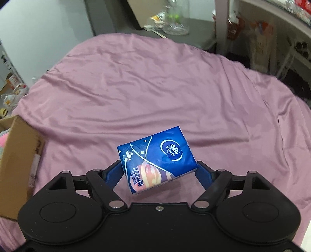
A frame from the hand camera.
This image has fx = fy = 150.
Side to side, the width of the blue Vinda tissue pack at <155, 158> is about 6.1 centimetres.
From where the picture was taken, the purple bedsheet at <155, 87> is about 29.5 centimetres away.
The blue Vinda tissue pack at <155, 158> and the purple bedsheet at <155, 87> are 20.6 centimetres apart.
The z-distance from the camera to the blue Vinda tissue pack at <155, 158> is 12.2 centimetres.
